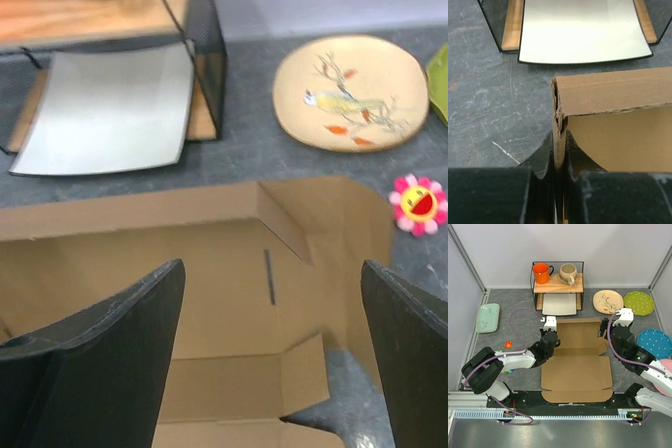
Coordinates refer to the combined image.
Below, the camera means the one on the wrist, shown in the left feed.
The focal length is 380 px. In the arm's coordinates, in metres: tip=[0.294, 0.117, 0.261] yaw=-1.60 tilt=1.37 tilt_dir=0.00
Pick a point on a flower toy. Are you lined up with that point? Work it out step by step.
Flower toy: pixel (418, 203)
Where the gripper would land if lowered vertically: (301, 356)
Offset right in the picture ≈ 0.130 m
Offset up in the picture ≈ 0.154 m
Picture right, in the arm's axes = (cos(yaw), sin(yaw)) = (cos(-1.60), sin(-1.60)) = (-0.029, -1.000)
Picture up, in the arm's axes = (-sin(yaw), cos(yaw)) = (1.000, -0.029)
Move = offset right × picture right + offset up × picture up = 0.130 × (-0.029, -1.000) + 0.154 × (1.000, -0.029) = (0.150, -0.134) m
Target = tip + move = (0.294, 0.117) + (0.150, -0.134) = (0.444, -0.017) m
Length of the move = √(0.150² + (-0.134)²) = 0.201 m
Lined up (within 0.02 m)? 0.201 ≥ 0.02, so no
